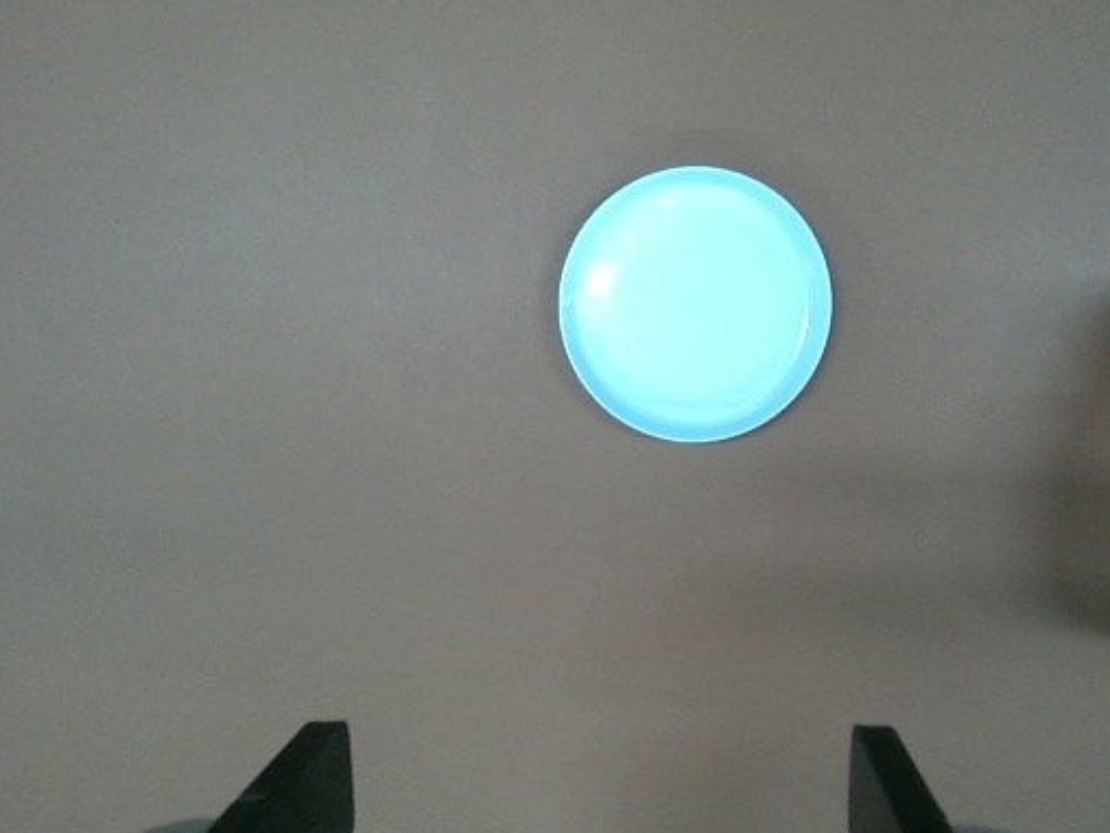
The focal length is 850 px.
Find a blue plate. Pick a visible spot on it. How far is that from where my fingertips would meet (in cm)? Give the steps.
Where the fingertips would meet: pixel (600, 773), depth ~ 16.4 cm
Blue plate: pixel (698, 285), depth ~ 58.7 cm
Ahead = object depth - fingertip depth = 58.7 - 16.4 = 42.3 cm
Right of the fingertips ~ 4.1 cm
Down from the fingertips ~ -17.8 cm
Straight-line distance = sqrt(ahead**2 + right**2 + down**2) = sqrt(42.3**2 + 4.1**2 + (-17.8)**2) = 46.1 cm
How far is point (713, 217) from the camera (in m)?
0.579
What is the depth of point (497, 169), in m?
0.586
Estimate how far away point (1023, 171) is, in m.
0.579
